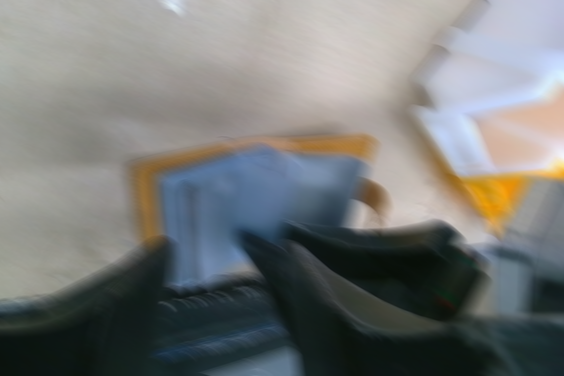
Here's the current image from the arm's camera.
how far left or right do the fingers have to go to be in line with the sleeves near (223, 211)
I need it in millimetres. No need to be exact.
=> 6 left
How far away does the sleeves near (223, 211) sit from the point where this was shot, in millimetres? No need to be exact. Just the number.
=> 213
